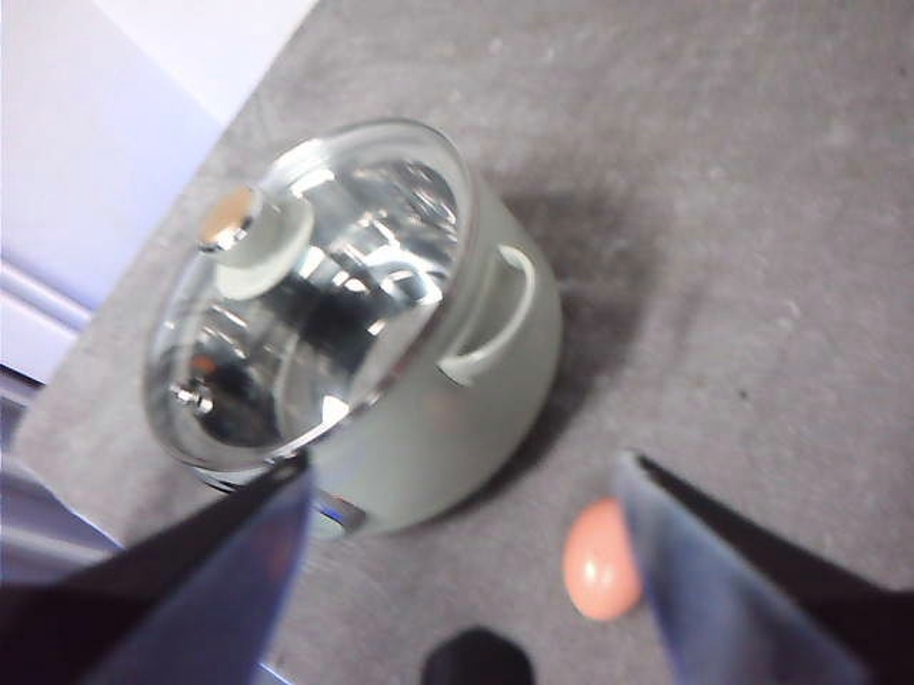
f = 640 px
The distance separating the pot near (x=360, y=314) from the fingertips is 37.1 centimetres.
For a straight-on approach to the brown egg, shift the end effector 6.5 centimetres right and 14.4 centimetres down.
For alignment with the lid, the direction of travel is left.
